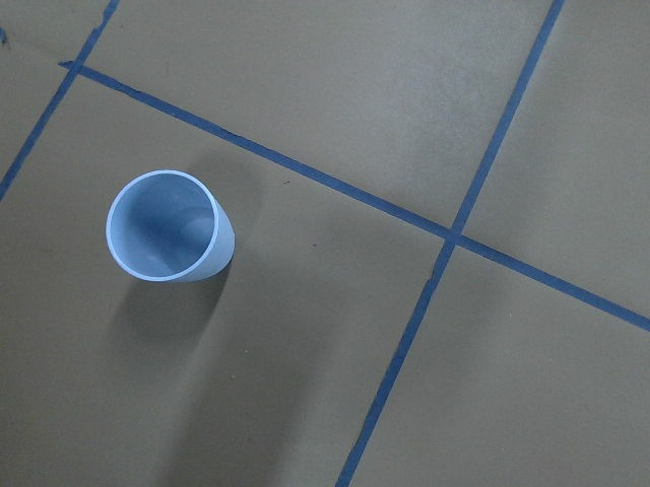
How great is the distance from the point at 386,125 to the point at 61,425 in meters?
0.395

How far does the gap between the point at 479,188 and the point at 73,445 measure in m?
0.424

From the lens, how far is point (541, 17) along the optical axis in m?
0.455

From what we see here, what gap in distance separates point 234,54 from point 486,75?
24.5cm

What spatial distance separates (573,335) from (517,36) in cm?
28.5

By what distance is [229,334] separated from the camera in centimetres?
41.5

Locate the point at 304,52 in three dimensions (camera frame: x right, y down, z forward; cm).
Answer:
(-2.2, -18.5, 45.7)

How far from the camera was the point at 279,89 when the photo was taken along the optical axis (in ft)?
1.481

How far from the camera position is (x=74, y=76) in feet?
1.512

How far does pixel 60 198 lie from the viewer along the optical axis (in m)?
0.440

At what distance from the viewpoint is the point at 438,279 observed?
0.417 m

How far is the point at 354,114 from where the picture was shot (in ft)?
1.460

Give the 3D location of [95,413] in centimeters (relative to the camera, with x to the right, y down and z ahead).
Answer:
(-20.0, 14.9, 40.8)

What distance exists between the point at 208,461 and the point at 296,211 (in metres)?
0.229

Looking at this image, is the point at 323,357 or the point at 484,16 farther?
the point at 484,16

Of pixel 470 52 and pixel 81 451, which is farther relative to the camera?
pixel 470 52

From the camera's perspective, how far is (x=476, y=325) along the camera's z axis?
1.345 feet

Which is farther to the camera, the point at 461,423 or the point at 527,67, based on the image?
the point at 527,67

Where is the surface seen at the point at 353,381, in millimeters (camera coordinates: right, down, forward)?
(24, 121, 406)

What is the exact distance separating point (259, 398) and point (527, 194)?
0.301 m

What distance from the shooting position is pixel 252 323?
41.7 cm
